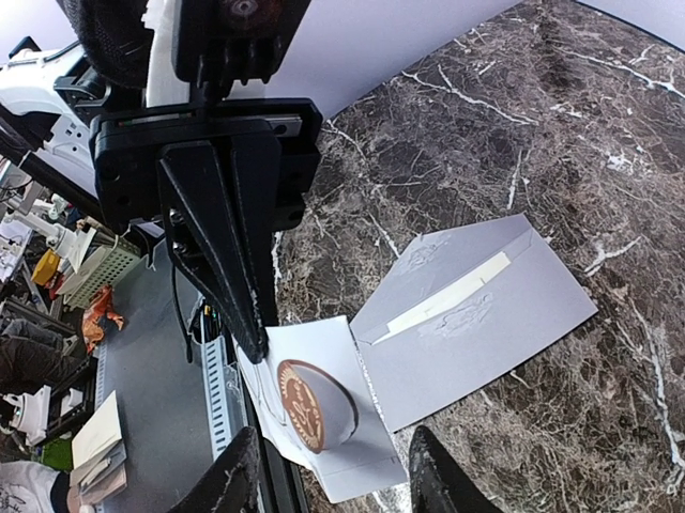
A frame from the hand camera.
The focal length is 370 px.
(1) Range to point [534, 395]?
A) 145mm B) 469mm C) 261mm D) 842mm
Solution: C
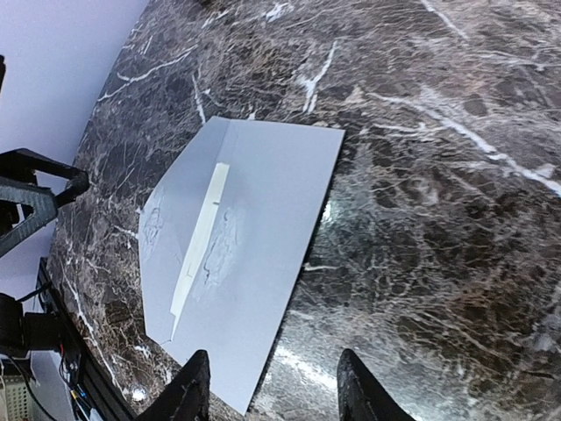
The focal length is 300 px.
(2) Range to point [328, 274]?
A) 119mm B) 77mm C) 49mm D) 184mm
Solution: D
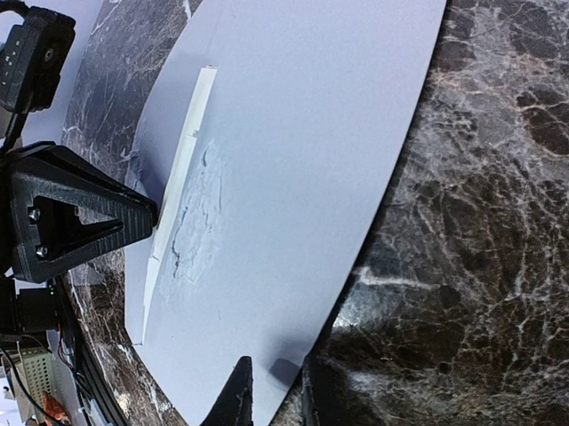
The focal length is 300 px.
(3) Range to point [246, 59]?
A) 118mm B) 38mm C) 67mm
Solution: A
